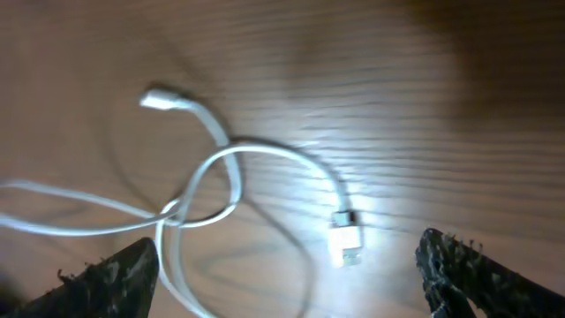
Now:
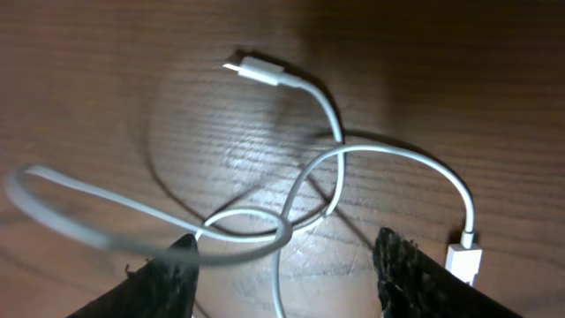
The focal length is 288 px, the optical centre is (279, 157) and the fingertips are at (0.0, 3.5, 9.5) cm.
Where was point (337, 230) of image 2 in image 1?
[249, 215]
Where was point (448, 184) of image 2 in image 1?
[317, 172]
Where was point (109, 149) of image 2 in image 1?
[86, 162]
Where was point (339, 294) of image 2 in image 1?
[270, 269]
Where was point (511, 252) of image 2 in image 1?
[387, 227]
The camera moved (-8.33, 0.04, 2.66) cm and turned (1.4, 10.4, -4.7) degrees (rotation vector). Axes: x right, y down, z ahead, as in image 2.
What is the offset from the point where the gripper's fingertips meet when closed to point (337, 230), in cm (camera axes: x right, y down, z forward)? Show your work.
In image 1: (249, 215)
Lens distortion: small
Corrected for the turn = (249, 215) rotated by (-1.4, -10.4, 4.7) degrees = (189, 220)
Parallax in x = 189 - 337 = -148 px
Pixels from centre = 189 - 279 = -90 px
Depth = (focal length * move right - pixels from centre * move ahead) / parallax = (288 * (-8.33) - (-90) * 2.66) / (-148) = (-2399.04 - (-239.4)) / (-148) = -2159.64 / (-148) = 14.6 cm
Right of the camera = (x - centre x) * depth / focal length = (337 - 279) * 14.6 / 288 = 2.9 cm
Down from the camera = (y - centre y) * depth / focal length = (230 - 157) * 14.6 / 288 = 3.7 cm
Offset = (right, down, depth) - fingertips = (2.9, 3.7, 14.6) - (0.0, 3.5, 9.5) = (2.9, 0.2, 5.1) cm
Between the fingers? no
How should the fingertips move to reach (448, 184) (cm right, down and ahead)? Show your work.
In image 1: (317, 172)
Lens distortion: small
Corrected for the turn = (317, 172) rotated by (-1.4, -10.4, 4.7) degrees = (263, 180)
Parallax in x = 263 - 448 = -185 px
Pixels from centre = 263 - 279 = -16 px
Depth = (focal length * move right - pixels from centre * move ahead) / parallax = (288 * (-8.33) - (-16) * 2.66) / (-185) = (-2399.04 - (-42.56)) / (-185) = -2356.48 / (-185) = 12.7 cm
Right of the camera = (x - centre x) * depth / focal length = (448 - 279) * 12.7 / 288 = 7.5 cm
Down from the camera = (y - centre y) * depth / focal length = (184 - 157) * 12.7 / 288 = 1.2 cm
Offset = (right, down, depth) - fingertips = (7.5, 1.2, 12.7) - (0.0, 3.5, 9.5) = (7.5, -2.3, 3.2) cm
Between the fingers? no
